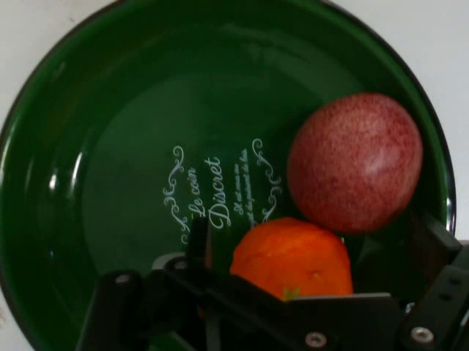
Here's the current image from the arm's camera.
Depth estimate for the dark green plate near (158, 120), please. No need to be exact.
0.24 m
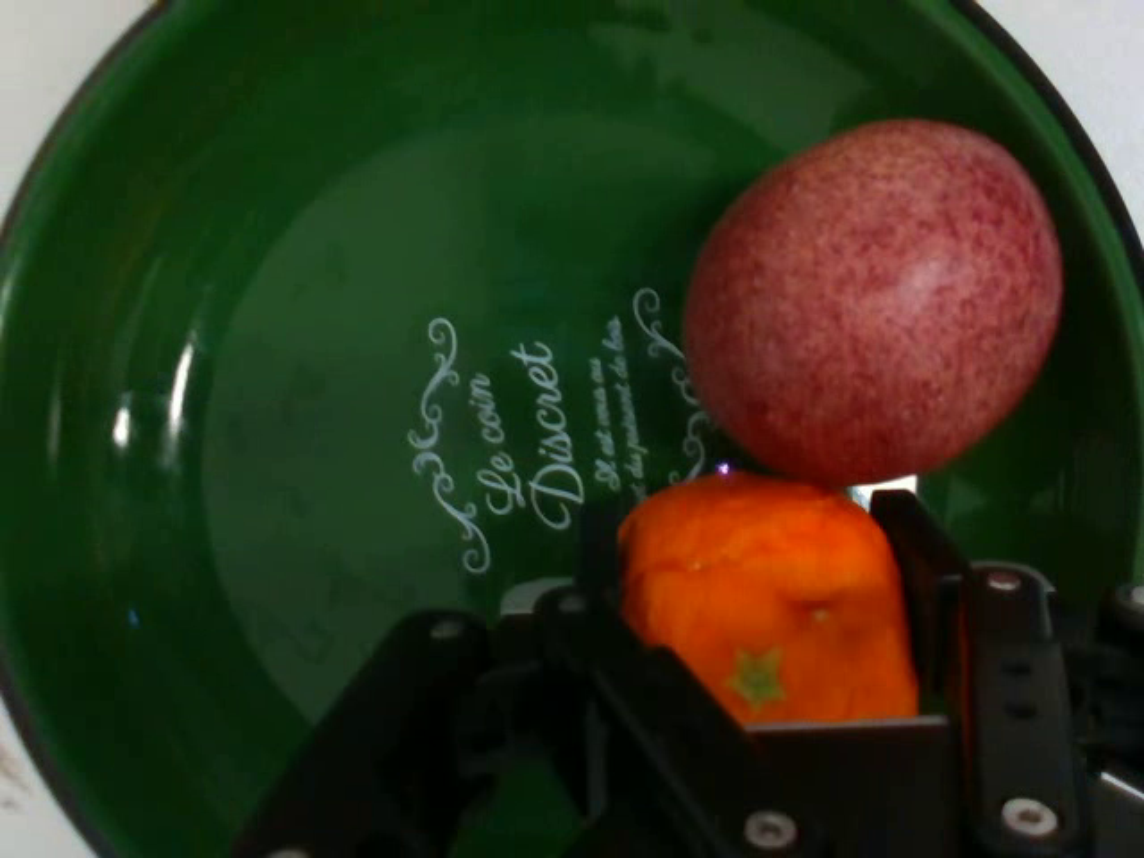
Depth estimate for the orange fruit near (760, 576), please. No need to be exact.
0.16 m
